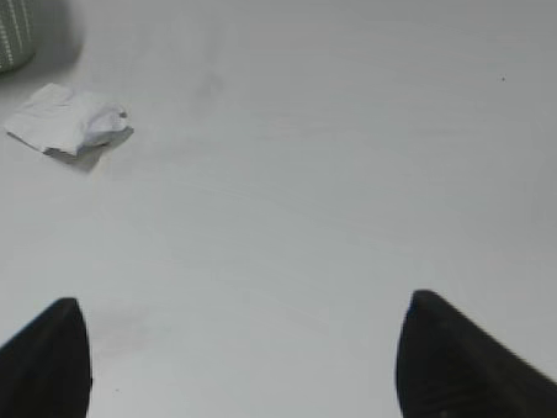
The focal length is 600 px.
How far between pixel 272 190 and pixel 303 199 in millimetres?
22

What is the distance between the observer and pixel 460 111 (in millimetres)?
466

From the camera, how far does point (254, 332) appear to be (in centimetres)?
34.6

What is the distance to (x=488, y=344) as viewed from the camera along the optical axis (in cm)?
9.8

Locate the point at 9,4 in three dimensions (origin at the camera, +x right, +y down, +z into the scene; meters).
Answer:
(-0.197, -0.150, 0.441)

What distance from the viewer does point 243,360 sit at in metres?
0.335

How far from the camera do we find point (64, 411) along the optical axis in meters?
0.104

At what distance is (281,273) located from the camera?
37.2cm

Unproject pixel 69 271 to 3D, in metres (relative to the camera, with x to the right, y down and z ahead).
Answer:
(-0.129, 0.039, 0.370)

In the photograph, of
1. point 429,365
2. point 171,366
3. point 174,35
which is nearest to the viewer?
point 429,365

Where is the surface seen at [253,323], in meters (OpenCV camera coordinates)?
(-0.015, 0.067, 0.350)

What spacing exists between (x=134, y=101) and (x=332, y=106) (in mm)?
153

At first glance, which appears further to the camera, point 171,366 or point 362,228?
point 362,228

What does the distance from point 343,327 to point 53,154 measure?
0.794 ft

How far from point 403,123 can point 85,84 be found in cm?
25.1

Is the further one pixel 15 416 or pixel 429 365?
pixel 429 365

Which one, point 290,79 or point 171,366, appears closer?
point 171,366

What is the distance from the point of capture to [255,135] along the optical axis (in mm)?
448

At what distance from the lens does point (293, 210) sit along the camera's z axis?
404 mm

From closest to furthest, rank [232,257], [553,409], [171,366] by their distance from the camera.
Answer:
1. [553,409]
2. [171,366]
3. [232,257]

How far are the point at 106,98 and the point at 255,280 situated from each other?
0.206 m

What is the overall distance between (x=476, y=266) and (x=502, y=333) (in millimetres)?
45

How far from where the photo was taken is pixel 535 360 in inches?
13.37
